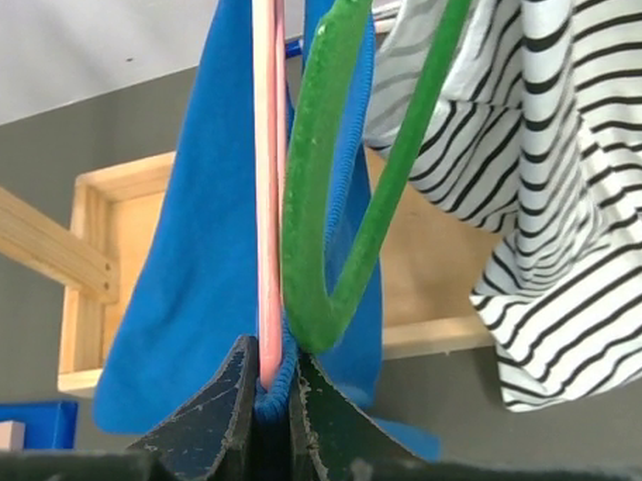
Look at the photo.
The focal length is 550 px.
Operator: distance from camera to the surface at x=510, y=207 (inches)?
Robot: about 13.3 in
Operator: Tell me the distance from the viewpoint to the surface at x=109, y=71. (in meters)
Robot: about 0.679 m
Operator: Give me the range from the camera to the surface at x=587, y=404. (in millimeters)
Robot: about 445 mm
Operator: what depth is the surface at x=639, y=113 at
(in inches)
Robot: about 15.3 in
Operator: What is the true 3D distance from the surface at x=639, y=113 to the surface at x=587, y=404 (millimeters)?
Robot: about 224 mm
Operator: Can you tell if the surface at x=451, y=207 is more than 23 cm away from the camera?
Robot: yes
